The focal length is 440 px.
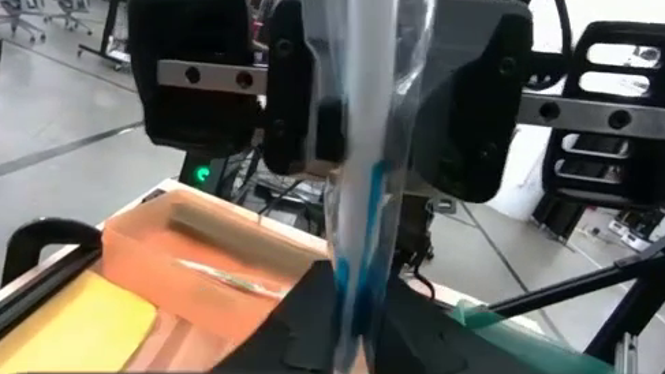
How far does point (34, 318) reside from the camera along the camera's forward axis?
0.399 meters

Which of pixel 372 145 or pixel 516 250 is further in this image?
pixel 516 250

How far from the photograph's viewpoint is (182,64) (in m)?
0.160

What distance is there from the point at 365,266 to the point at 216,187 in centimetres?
175.0

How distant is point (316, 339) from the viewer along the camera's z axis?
6.6cm

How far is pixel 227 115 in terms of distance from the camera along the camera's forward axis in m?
0.169

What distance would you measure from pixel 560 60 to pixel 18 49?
5.480m

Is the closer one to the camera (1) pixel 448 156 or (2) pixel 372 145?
(2) pixel 372 145

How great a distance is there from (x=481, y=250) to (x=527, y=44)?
4.240m

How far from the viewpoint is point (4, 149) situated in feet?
7.968

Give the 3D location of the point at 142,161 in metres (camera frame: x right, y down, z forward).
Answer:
(-1.363, -0.181, 3.098)

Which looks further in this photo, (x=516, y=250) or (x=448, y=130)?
(x=516, y=250)

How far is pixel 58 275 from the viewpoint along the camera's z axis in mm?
451

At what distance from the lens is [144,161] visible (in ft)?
10.204

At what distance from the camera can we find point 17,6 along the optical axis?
4536mm

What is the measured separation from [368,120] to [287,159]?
7.1cm

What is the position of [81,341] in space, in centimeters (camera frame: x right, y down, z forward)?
(-24.1, 14.8, 39.9)
